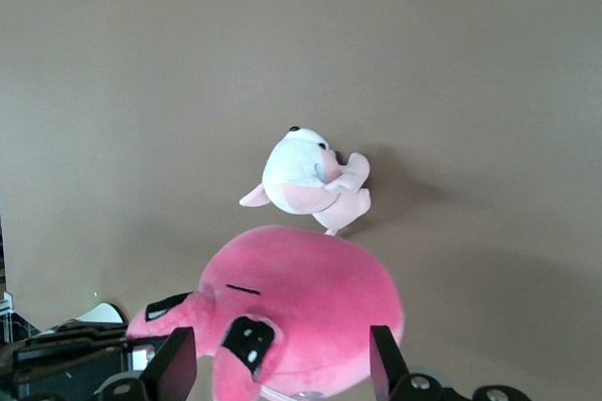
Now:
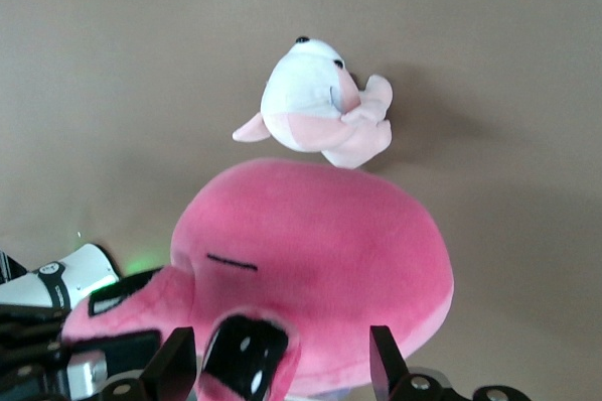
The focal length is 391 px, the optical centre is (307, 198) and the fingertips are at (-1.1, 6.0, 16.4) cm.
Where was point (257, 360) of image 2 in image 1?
[254, 342]
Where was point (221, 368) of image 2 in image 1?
[231, 343]
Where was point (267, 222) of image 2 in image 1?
[269, 264]
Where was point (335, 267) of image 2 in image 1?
[312, 296]
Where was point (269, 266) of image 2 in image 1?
[268, 292]
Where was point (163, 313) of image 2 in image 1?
[193, 321]
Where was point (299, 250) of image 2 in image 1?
[289, 283]
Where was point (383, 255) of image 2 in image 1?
[346, 292]
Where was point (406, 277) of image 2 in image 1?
[362, 309]
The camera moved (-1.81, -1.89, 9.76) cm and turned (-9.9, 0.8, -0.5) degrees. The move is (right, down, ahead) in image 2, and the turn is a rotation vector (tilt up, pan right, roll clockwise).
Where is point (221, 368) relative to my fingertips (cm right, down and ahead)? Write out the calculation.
Same point in image 1: (231, 343)
Lens distortion: small
Corrected for the turn = (231, 343) rotated by (9.9, -0.8, 0.5) degrees = (228, 270)
Disparity in y = 270 - 368 = -98 px
Pixels from centre = 270 - 198 = 72 px
Depth = (focal length * move down - pixels from centre * move ahead) / disparity = (391 * (-1.89) - 72 * 9.76) / (-98) = (-738.99 - 702.72) / (-98) = -1441.71 / (-98) = 14.7 cm
Right of the camera = (x - centre x) * depth / focal length = (221 - 307) * 14.7 / 391 = -3.2 cm
Down from the camera = (y - centre y) * depth / focal length = (368 - 198) * 14.7 / 391 = 6.4 cm
Offset = (right, down, depth) - fingertips = (-3.2, 6.4, 14.7) - (-1.1, 6.0, 16.4) = (-2.1, 0.4, -1.7) cm
Is that point where the fingertips would close? maybe
